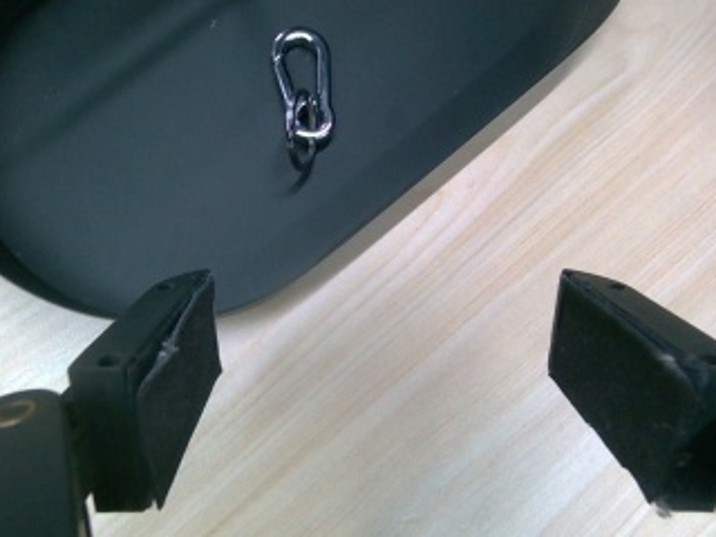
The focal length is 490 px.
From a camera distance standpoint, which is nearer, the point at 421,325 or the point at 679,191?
the point at 421,325

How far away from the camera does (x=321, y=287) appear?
7.50 inches

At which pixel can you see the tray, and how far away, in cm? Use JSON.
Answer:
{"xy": [32, 135], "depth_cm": 17.6}

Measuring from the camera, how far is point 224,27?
0.637 ft

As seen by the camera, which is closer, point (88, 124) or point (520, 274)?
point (88, 124)

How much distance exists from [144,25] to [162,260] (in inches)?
3.72

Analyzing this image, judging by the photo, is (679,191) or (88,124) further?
(679,191)

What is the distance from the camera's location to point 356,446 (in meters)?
0.185

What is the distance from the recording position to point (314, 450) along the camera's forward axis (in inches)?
7.17

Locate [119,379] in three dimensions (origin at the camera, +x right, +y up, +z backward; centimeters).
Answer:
(-3.2, -1.5, -6.3)

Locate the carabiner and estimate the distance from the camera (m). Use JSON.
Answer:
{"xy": [303, 83], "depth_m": 0.198}

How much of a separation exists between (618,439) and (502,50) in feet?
0.605

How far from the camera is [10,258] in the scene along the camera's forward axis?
0.538ft

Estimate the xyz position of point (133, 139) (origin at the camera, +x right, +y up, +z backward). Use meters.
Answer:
(-0.087, 0.050, -0.183)

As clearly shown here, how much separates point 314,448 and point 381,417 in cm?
2.8

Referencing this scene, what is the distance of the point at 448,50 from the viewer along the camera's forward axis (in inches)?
8.33

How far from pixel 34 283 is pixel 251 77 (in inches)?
4.39

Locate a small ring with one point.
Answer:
[305, 139]

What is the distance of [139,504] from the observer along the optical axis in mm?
68

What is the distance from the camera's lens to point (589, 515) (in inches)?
7.87
